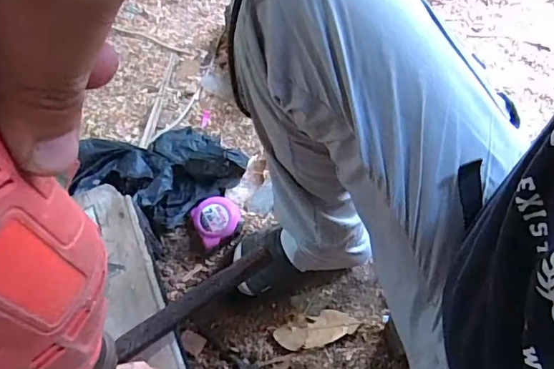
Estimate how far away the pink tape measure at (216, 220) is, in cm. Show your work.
Endpoints: (194, 231), (240, 207)
True span: about 8.7 cm
Apparent span = sqrt((240 - 194)^2 + (231 - 207)^2) = 52 px
Focal length: about 480 px
Depth = focal length * true span / apparent span = 480 * 8.7 / 52 = 80.3 cm
